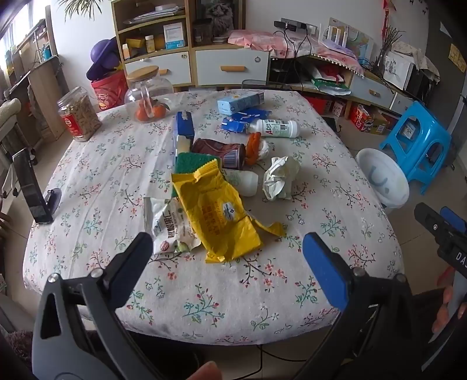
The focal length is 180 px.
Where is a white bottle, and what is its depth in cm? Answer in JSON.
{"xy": [270, 128], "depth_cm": 34.3}
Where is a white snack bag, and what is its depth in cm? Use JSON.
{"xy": [167, 223], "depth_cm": 21.9}
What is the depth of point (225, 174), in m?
0.26
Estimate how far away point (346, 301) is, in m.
0.05
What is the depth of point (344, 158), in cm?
32.9
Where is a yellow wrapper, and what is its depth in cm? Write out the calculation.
Pixel: (213, 206)
Edges: (209, 162), (247, 252)
Size in the image = √((247 − 209)² + (252 − 162)²) = 98 px
Physical size ≈ 11.7 cm
Distance from the camera = focal length × physical size / size in the image = 180 × 11.7 / 98 = 21.5 cm
